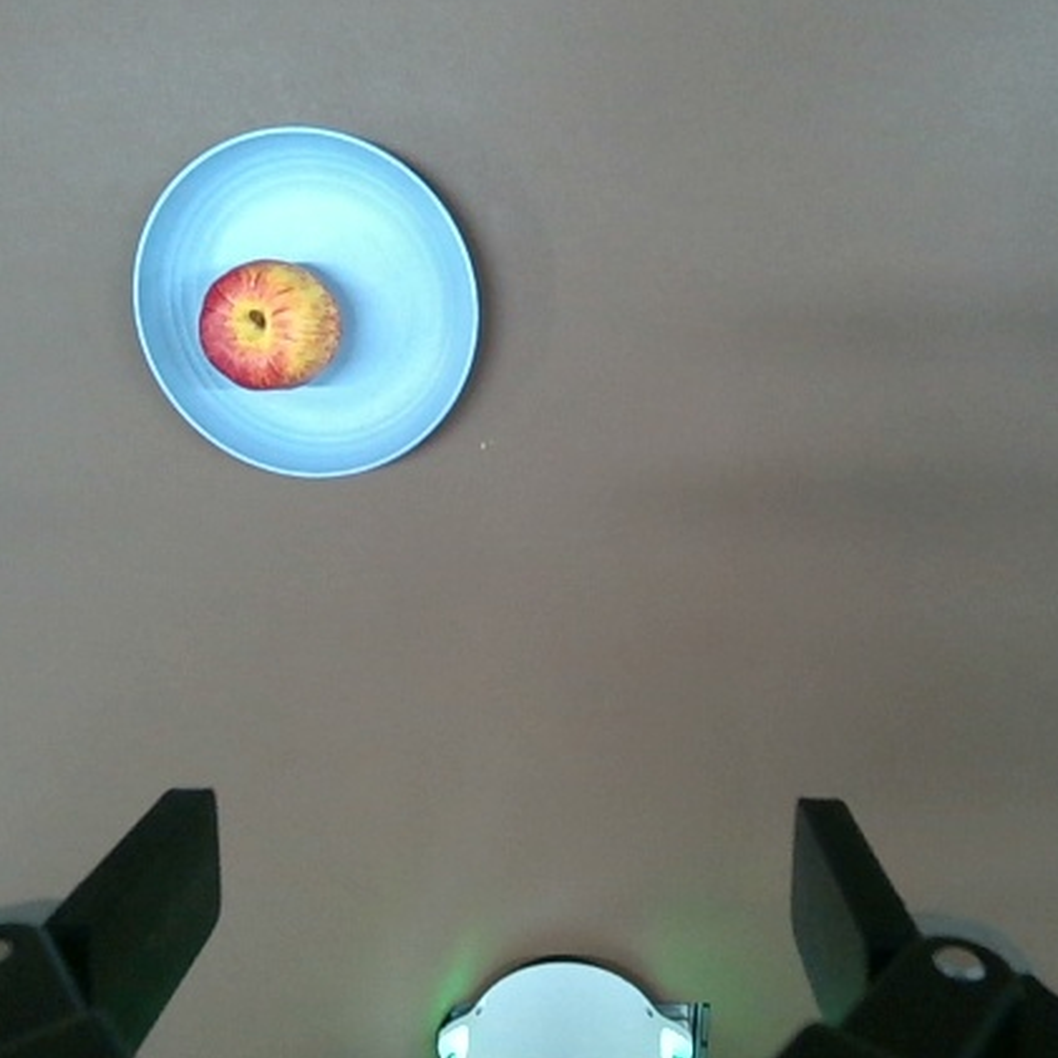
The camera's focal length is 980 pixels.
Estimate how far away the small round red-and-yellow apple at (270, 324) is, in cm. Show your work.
True size ~ 7.5 cm
Edge pixels: (200, 324), (341, 324)
Size in pixels = 341 - 200 = 141 px
Depth = focal length * true size / size in pixels = 980 * 7.5 / 141 = 52.1 cm
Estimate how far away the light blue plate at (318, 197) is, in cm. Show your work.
True size ~ 19.7 cm
Edge pixels: (306, 129), (306, 474)
Size in pixels = 474 - 129 = 345 px
Depth = focal length * true size / size in pixels = 980 * 19.7 / 345 = 56.0 cm
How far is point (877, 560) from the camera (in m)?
0.61
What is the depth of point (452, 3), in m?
0.53
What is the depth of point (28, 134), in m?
0.56
